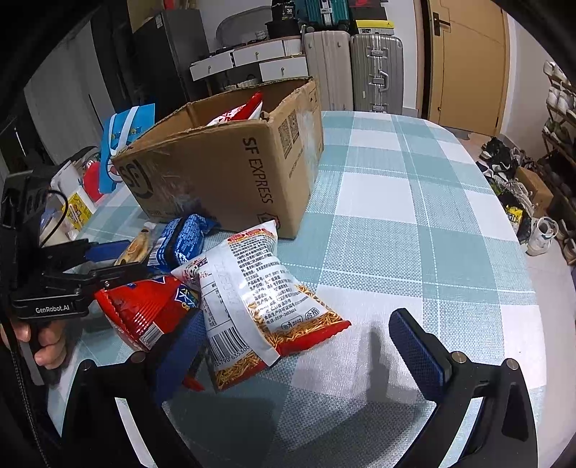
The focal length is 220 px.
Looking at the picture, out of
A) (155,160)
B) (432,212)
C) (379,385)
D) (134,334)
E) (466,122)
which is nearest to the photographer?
(134,334)

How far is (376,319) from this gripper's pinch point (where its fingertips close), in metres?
0.059

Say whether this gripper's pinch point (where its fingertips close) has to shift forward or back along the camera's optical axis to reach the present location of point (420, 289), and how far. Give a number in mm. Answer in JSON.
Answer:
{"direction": "forward", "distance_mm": 25}

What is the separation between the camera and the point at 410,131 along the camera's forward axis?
1.132 ft

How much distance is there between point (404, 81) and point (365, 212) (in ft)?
7.356

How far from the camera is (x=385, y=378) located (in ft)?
0.390

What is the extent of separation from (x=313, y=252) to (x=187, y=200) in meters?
0.135

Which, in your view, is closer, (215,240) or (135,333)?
(135,333)

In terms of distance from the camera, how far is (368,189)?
24.1 centimetres

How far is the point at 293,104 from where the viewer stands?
0.150m

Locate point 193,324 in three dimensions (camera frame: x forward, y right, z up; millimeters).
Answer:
(97, -52, -37)

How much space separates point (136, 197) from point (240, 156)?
187mm

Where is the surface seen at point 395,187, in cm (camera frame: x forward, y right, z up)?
(23.8, 11.5, 7.4)

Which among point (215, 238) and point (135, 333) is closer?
point (135, 333)

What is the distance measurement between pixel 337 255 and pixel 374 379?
0.106 meters

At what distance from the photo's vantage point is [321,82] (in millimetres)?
1373

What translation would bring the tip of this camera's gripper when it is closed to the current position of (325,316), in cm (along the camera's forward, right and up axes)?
(0.3, 1.6, -0.5)

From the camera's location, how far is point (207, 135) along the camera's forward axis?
0.134 m

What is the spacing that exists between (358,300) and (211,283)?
104 millimetres

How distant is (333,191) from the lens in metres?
0.245

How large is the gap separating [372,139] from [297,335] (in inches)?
13.26

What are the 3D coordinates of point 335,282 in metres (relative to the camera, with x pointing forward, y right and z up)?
(0.172, 0.029, -0.026)

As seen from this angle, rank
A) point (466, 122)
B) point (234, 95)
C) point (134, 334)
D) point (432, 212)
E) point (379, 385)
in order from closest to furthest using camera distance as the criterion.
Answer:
1. point (134, 334)
2. point (379, 385)
3. point (432, 212)
4. point (234, 95)
5. point (466, 122)

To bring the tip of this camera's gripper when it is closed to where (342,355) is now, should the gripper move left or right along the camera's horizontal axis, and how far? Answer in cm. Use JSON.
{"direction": "right", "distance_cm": 2.9}

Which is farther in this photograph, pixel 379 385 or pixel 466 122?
pixel 466 122

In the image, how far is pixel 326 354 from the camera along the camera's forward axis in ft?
0.448

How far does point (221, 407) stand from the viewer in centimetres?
11.8
